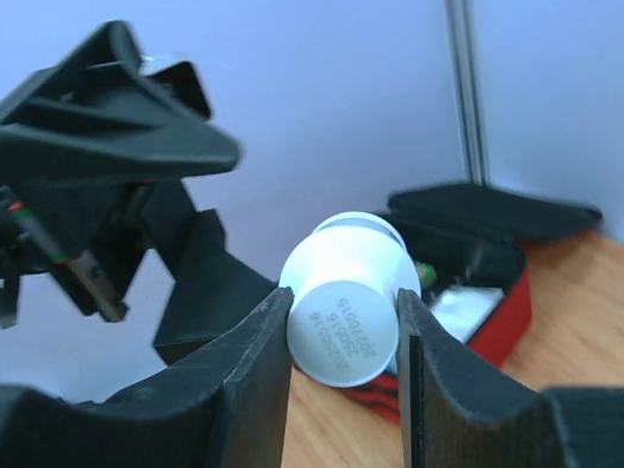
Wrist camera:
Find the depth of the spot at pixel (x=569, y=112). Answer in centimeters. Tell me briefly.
About 65.0 cm.
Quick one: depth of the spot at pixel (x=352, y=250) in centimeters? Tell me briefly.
Estimated at 15.2 cm.
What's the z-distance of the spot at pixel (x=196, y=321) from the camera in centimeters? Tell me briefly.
Roughly 25.3 cm.
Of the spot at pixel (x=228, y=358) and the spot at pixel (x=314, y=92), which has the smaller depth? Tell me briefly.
The spot at pixel (x=228, y=358), by the look of it.
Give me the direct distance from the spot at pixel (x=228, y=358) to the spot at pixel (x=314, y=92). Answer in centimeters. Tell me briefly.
64.0 cm
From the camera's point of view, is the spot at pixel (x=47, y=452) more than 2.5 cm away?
Yes.
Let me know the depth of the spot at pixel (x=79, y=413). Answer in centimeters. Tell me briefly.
4.3 cm, roughly.
